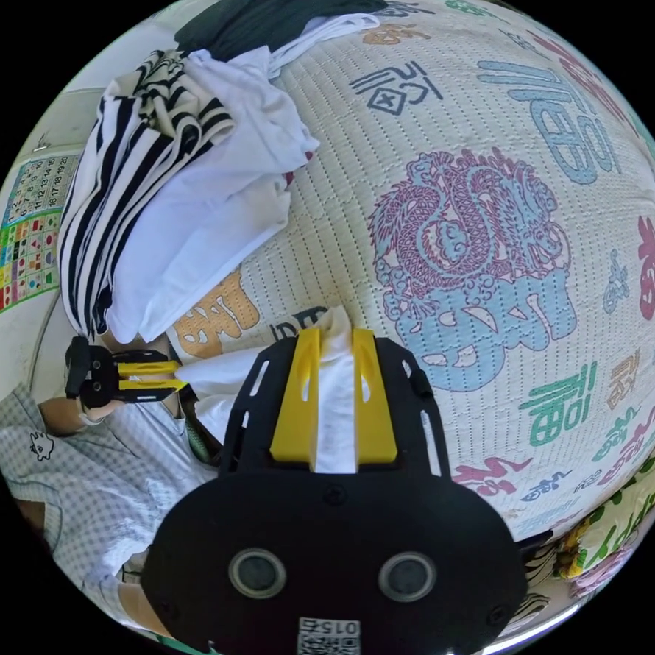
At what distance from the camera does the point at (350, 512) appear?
3.8 cm
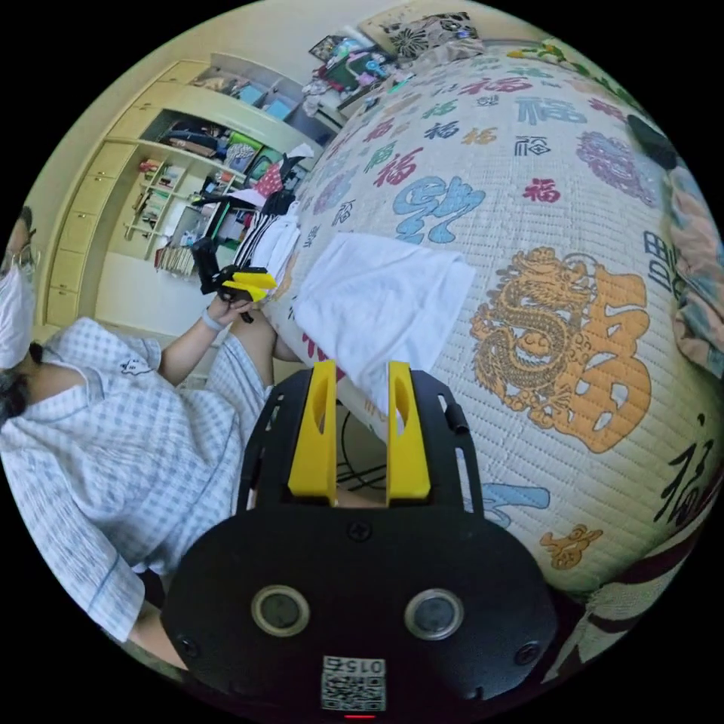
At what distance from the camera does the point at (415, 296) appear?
22.6 cm
